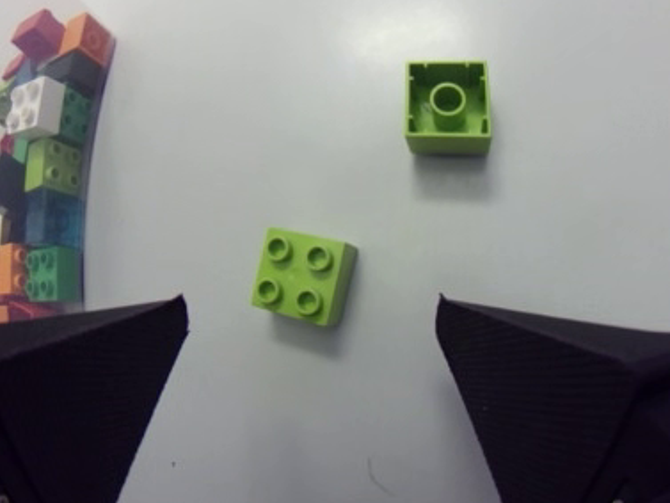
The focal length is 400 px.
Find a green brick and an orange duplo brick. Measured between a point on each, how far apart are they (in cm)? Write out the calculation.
Green brick: at (301, 285), depth ≈ 14.6 cm
Orange duplo brick: at (13, 251), depth ≈ 16.4 cm
Difference across the image ≈ 14.8 cm
Depth difference = 16.4 - 14.6 = 1.8 cm
Distance = √(difference across the image² + depth difference²) = √(14.8² + 1.8²) = 14.9 cm
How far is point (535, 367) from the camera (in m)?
0.066
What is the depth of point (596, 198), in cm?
13.0
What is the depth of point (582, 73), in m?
0.140
